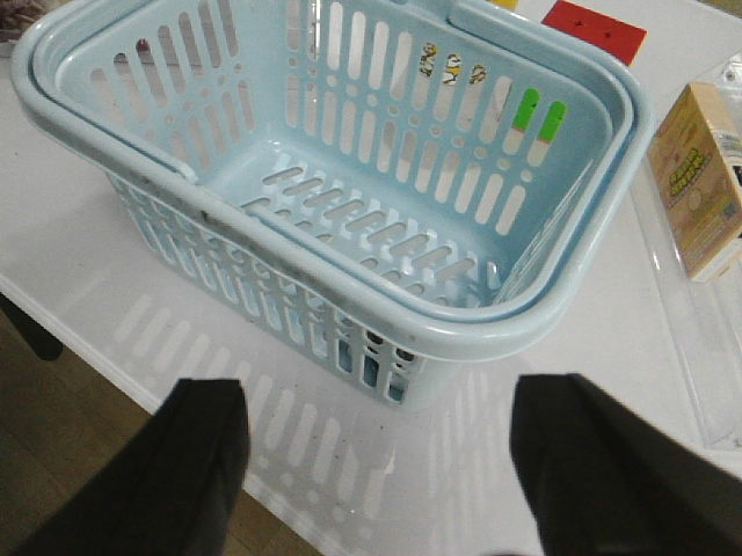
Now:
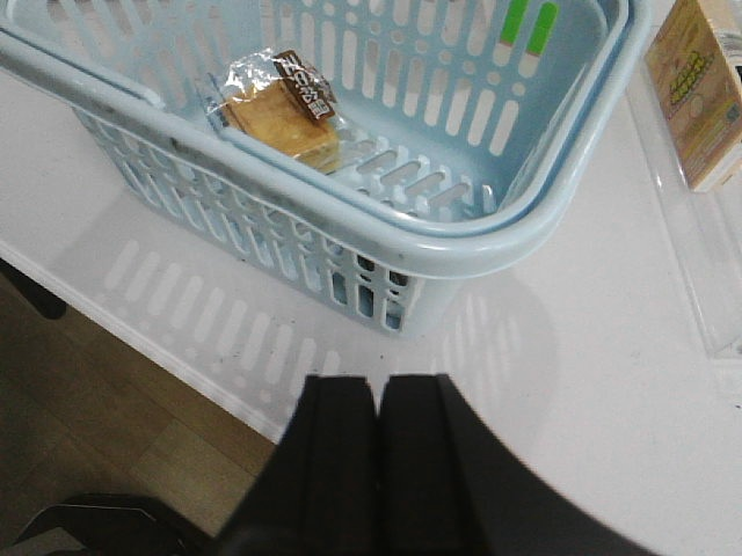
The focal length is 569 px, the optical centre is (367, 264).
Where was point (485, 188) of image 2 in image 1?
[490, 265]
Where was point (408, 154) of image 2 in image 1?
[417, 227]
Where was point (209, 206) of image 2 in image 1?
[225, 269]
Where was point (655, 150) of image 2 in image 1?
[655, 237]
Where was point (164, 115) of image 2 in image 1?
[197, 189]
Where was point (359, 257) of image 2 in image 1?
[370, 333]
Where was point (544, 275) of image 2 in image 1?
[545, 354]
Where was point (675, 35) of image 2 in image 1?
[675, 131]
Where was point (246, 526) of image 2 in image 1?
on the gripper
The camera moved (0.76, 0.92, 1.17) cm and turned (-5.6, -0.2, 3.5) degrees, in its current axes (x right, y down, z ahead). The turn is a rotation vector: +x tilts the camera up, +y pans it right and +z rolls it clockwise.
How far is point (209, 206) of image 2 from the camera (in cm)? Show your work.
In image 1: (225, 269)
Lens distortion: small
Corrected for the turn = (225, 269) rotated by (5.6, 0.2, -3.5) degrees = (226, 222)
Shift in x = 226 − 209 = 17 px
Pixels from centre = 226 − 367 = -141 px
Depth = (focal length × move right − pixels from centre × move ahead) ÷ shift = (569 × 0.76 − (-141) × 1.17) ÷ 17 = (432.44 − (-164.97)) ÷ 17 = 597.41 ÷ 17 = 35.1 cm
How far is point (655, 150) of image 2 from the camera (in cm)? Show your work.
In image 1: (655, 237)
Lens distortion: small
Corrected for the turn = (655, 237) rotated by (5.6, 0.2, -3.5) degrees = (657, 163)
Shift in y = 163 − 150 = 13 px
Pixels from centre = 163 − 264 = -101 px
Depth = (focal length × move down − pixels from centre × move ahead) ÷ shift = (569 × 0.92 − (-101) × 1.17) ÷ 13 = (523.48 − (-118.17)) ÷ 13 = 641.65 ÷ 13 = 49.4 cm
